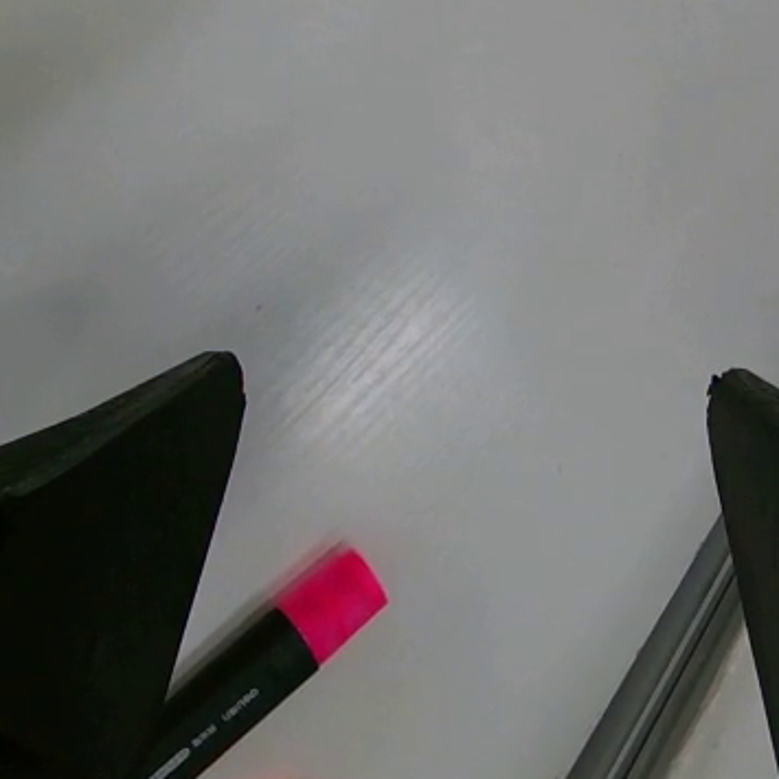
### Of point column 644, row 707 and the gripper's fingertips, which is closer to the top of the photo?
the gripper's fingertips

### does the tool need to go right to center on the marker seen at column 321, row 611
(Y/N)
N

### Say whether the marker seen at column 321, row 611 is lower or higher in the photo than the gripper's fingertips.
lower

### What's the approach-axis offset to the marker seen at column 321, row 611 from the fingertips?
0.016 m

